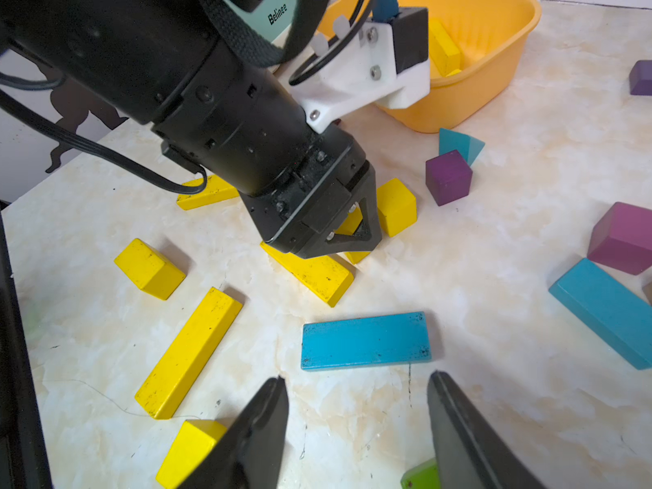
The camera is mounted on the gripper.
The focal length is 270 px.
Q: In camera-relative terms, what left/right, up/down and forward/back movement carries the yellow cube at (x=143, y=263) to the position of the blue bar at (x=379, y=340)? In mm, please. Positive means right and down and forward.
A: (+214, +43, -65)
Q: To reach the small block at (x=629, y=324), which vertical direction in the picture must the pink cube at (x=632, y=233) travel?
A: down
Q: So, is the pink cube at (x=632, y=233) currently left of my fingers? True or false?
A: false
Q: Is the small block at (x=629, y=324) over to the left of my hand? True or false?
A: false
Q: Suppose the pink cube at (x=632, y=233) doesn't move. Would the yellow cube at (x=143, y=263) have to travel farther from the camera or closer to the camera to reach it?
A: closer
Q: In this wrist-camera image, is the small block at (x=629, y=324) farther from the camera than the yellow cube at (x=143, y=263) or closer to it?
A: closer
